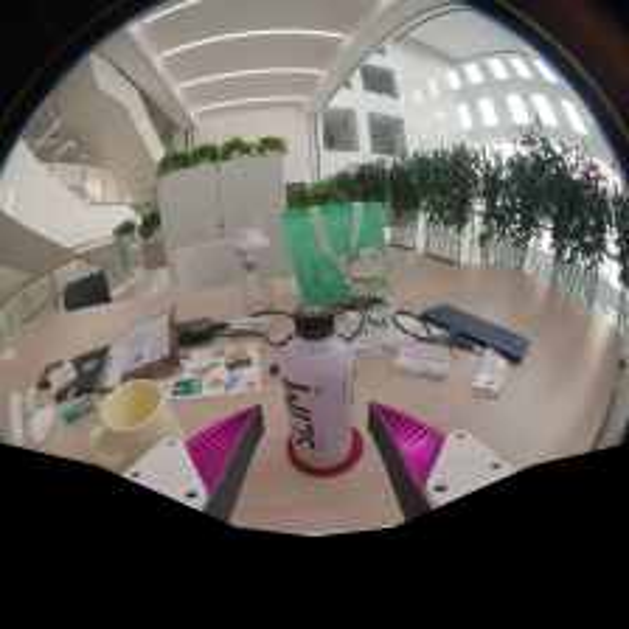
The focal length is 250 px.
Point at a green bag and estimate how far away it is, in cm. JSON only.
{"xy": [338, 248], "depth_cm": 57.9}
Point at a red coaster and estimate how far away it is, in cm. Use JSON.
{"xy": [321, 473], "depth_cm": 21.8}
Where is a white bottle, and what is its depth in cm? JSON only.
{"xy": [318, 402], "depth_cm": 18.2}
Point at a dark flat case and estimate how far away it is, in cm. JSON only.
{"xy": [473, 329], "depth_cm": 45.0}
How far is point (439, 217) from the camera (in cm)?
268.2
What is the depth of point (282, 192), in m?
2.644
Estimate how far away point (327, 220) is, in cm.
55.8
